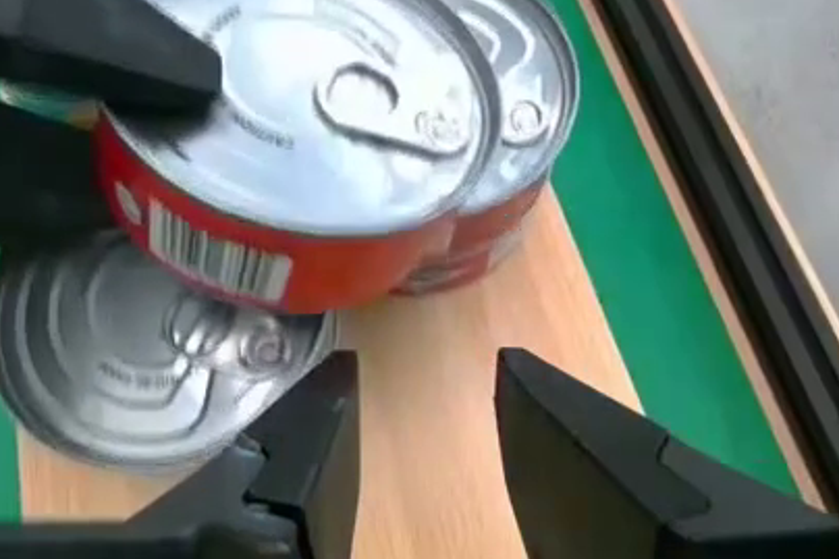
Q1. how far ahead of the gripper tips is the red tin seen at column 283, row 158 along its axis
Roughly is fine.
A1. ~3 cm.

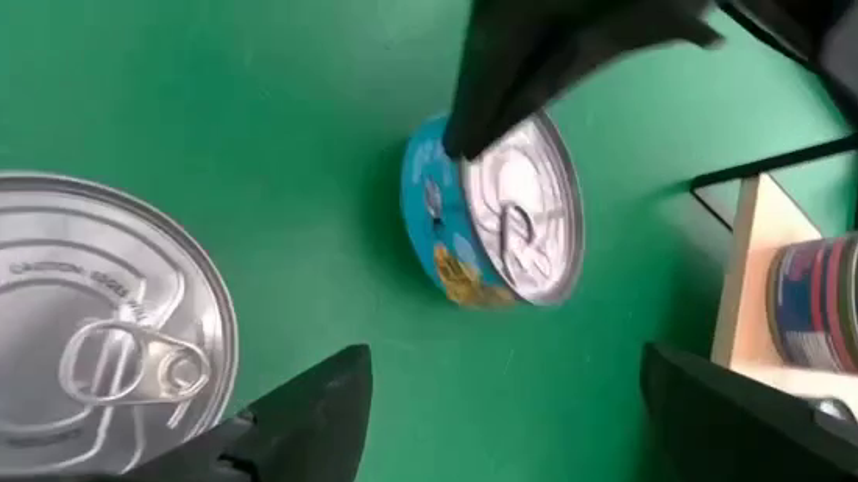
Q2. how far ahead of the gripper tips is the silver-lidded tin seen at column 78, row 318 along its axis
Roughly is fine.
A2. ~2 cm.

